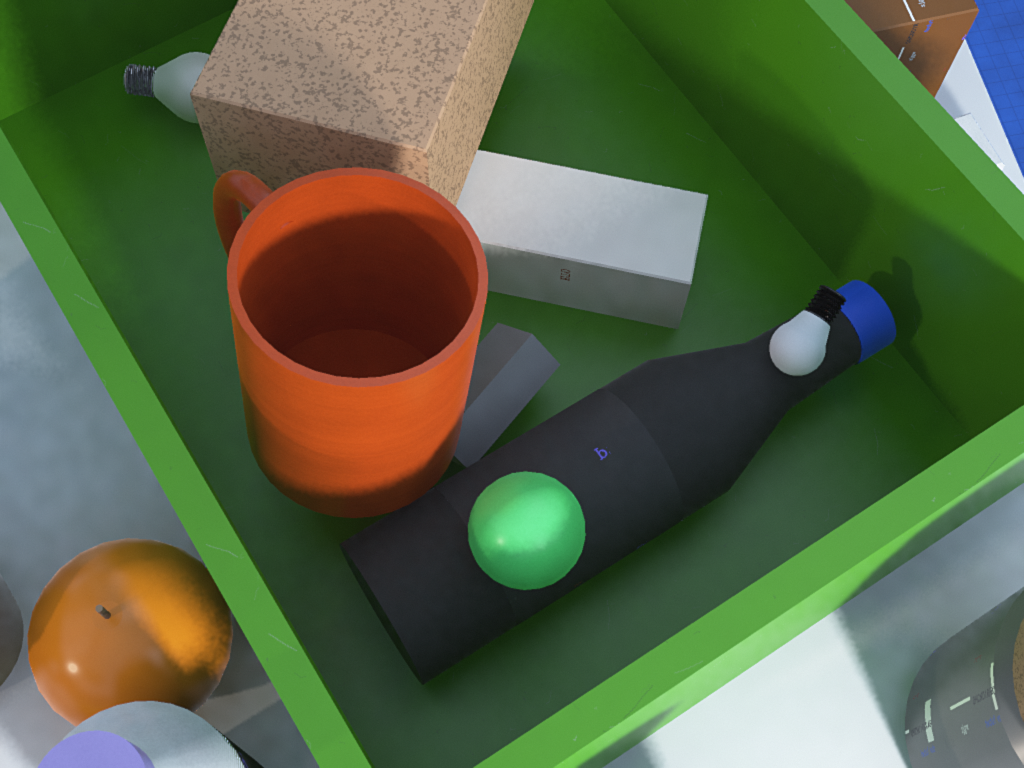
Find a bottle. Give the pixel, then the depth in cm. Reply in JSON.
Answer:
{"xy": [615, 473], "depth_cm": 47.0}

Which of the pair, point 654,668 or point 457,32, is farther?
point 457,32

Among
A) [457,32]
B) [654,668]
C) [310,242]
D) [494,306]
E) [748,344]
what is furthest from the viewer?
[494,306]

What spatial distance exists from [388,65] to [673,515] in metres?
0.20

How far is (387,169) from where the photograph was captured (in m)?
0.47

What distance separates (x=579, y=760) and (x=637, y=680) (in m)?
0.04

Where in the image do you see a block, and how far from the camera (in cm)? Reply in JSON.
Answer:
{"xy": [500, 388], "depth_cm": 51.0}

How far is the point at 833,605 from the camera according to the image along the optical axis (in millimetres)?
486

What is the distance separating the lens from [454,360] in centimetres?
39.9

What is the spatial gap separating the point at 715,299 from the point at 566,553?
180 mm

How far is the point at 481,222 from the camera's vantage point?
1.742 feet

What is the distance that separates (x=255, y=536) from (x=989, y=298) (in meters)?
0.30

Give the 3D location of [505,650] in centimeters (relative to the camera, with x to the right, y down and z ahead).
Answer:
(-0.3, 10.3, 50.3)

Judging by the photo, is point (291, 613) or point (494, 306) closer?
point (291, 613)

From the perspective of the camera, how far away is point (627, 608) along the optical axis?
0.51 metres

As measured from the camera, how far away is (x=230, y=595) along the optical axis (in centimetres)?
39.2

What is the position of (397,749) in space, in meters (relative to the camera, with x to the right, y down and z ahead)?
(-0.043, 0.137, 0.488)

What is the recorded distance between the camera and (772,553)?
1.706ft

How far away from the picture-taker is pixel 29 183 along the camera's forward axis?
1.473 feet
